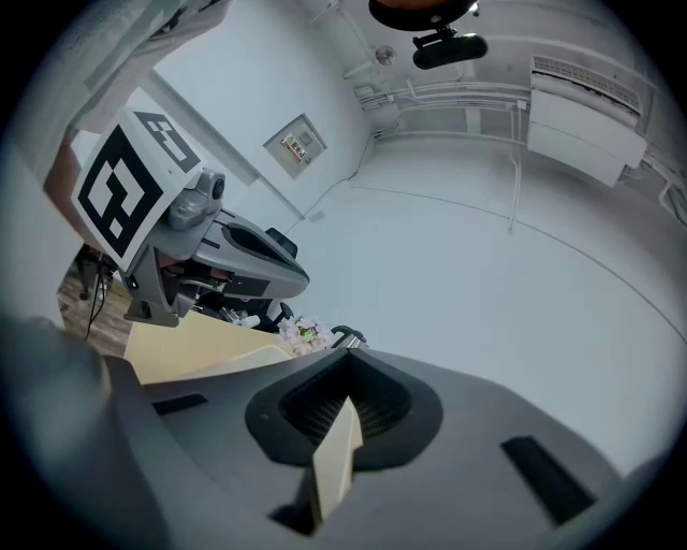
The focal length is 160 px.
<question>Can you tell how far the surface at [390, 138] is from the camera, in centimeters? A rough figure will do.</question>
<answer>The camera is 162 centimeters from the surface at [390, 138].</answer>
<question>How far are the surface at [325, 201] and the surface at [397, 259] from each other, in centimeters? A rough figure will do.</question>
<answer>109 centimeters or so.</answer>
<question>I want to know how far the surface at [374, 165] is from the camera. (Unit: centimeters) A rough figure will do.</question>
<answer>Roughly 165 centimeters from the viewpoint.</answer>
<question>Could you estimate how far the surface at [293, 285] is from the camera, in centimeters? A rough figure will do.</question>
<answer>About 14 centimeters.</answer>
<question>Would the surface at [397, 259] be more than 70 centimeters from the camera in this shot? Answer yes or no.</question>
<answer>yes</answer>
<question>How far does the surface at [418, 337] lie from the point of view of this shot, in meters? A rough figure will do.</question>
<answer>I'd say 0.78 meters.</answer>
